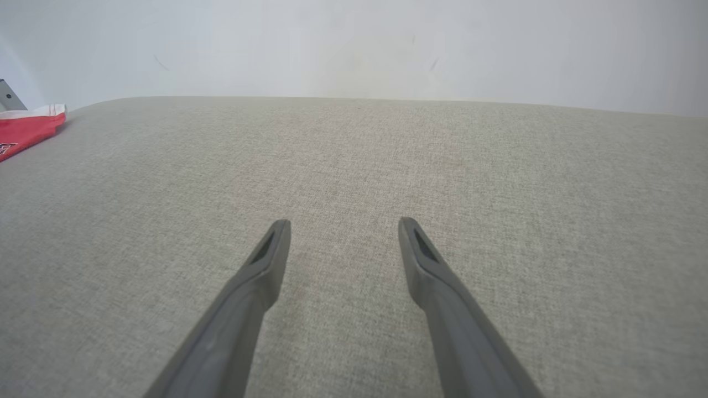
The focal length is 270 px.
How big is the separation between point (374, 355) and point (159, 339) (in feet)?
0.261

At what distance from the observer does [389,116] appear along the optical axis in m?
0.233

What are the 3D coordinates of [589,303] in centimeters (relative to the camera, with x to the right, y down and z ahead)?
(8.3, 3.7, 9.1)

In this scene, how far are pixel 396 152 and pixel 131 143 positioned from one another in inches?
9.17

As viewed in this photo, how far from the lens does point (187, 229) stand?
13.9 cm

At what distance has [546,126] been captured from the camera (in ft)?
0.643

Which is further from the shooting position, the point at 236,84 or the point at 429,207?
the point at 236,84

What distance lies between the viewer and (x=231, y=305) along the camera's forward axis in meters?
0.068

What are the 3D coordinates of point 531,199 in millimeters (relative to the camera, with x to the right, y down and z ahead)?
(88, 1, 132)

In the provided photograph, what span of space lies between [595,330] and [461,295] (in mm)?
54

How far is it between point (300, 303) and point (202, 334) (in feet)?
0.149

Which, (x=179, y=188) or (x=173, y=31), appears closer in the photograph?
(x=179, y=188)

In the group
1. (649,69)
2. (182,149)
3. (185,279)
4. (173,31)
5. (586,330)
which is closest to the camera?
(586,330)

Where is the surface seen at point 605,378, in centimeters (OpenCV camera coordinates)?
(7.5, 5.3, 7.5)

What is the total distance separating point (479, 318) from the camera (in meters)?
0.067

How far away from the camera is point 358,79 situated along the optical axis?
44.1 centimetres

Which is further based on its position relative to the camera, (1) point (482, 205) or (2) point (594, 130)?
(2) point (594, 130)

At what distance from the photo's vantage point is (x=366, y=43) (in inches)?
15.86

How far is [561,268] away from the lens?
0.102m

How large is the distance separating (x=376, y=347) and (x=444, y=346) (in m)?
0.029

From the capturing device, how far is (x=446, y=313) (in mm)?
71

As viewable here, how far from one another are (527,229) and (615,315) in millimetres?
42

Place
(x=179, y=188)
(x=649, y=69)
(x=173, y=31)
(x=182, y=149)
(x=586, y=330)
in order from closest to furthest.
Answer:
(x=586, y=330) → (x=179, y=188) → (x=182, y=149) → (x=649, y=69) → (x=173, y=31)
